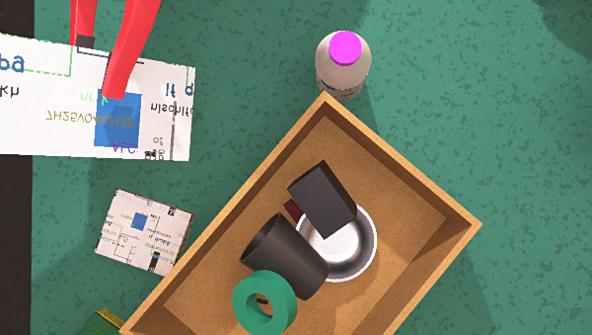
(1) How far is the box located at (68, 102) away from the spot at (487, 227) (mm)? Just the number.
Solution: 465
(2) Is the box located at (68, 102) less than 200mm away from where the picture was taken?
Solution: Nope
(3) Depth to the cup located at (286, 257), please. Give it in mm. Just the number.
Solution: 594
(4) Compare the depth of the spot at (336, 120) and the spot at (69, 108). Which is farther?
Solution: spot at (336, 120)
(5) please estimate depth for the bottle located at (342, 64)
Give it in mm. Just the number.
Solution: 535
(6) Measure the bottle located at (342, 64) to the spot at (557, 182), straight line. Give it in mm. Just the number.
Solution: 317
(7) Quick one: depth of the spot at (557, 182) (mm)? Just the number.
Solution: 670
